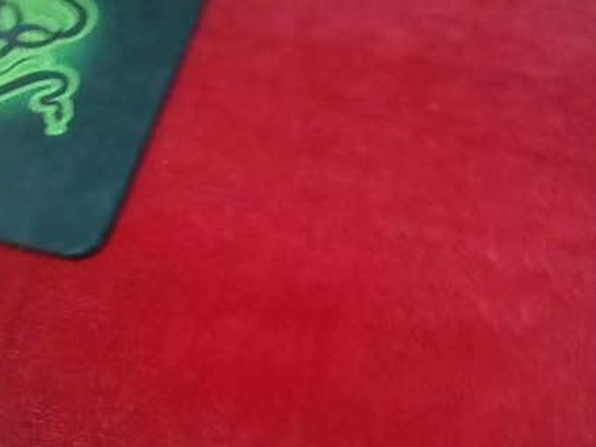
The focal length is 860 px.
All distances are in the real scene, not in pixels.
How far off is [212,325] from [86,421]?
7.4 cm

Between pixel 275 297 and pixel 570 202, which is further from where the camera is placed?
pixel 570 202

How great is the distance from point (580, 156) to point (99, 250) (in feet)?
0.87

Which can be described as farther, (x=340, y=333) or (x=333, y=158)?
(x=333, y=158)

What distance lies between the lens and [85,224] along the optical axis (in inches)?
17.97

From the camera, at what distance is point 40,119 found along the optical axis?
0.49 metres

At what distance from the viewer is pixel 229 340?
420mm

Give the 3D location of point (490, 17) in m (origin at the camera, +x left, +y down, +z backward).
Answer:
(-0.118, -0.126, -0.538)

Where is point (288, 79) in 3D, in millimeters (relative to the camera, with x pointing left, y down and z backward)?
(6, -85, -513)

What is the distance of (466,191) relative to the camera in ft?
1.53

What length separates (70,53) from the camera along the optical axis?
20.53 inches

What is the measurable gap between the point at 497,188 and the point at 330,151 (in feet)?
0.31

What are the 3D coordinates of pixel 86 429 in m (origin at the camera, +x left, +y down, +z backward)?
(0.098, 0.095, -0.397)

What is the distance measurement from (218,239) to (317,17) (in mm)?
171

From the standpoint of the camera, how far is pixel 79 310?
43.0 cm

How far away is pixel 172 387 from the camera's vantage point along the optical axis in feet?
1.34

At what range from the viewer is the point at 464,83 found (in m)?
0.51

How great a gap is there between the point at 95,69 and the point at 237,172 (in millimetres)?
113

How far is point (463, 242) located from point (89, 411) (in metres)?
0.20

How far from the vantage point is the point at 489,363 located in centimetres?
41.2

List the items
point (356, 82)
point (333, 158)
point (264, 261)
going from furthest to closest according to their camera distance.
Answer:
1. point (356, 82)
2. point (333, 158)
3. point (264, 261)

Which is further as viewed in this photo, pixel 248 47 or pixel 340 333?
pixel 248 47

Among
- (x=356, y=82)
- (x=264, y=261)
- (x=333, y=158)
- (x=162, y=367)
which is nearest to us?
(x=162, y=367)
